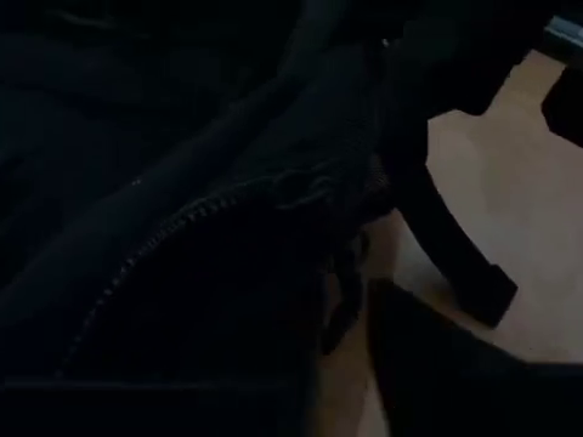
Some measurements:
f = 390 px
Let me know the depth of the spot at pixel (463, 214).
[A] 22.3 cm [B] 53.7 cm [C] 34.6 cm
A

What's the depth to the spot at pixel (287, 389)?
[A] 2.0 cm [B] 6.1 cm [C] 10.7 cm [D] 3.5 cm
D

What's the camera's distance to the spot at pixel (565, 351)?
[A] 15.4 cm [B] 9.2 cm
A

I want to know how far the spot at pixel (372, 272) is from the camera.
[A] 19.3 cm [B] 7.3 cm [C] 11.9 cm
A

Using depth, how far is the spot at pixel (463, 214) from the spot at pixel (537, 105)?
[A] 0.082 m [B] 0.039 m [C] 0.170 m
C

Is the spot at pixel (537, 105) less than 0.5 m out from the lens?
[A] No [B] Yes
B

